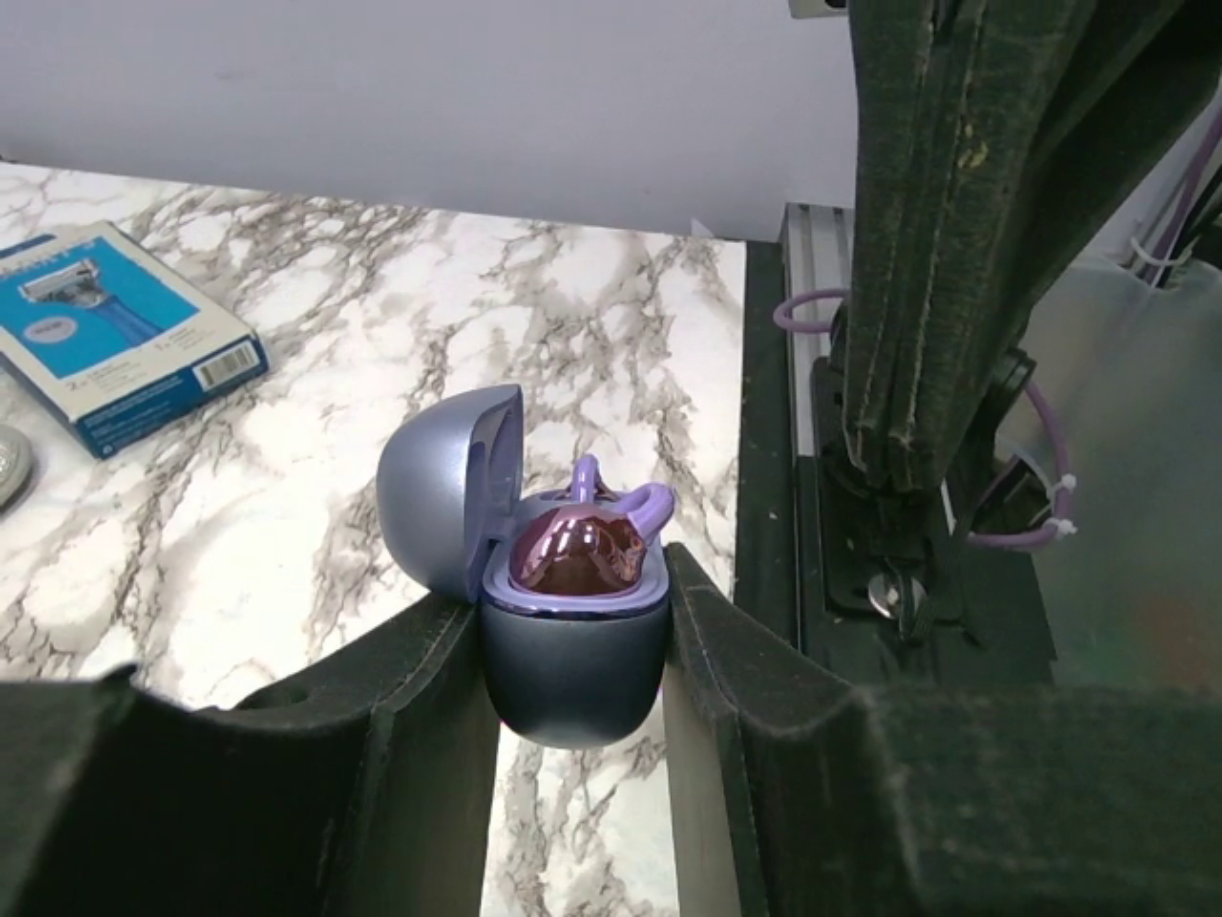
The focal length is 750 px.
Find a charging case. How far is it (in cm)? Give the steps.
Pixel: (575, 663)
Edges: (431, 407), (642, 721)
Span in pixels = √((642 − 431)² + (721 − 407)²) = 378 px
Real span ≈ 5.3 cm
Depth = focal length × real span ÷ span in pixels = 750 × 5.3 ÷ 378 = 10.5 cm
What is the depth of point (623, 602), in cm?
9.8
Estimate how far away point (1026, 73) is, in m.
0.074
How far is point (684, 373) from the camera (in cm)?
50.4
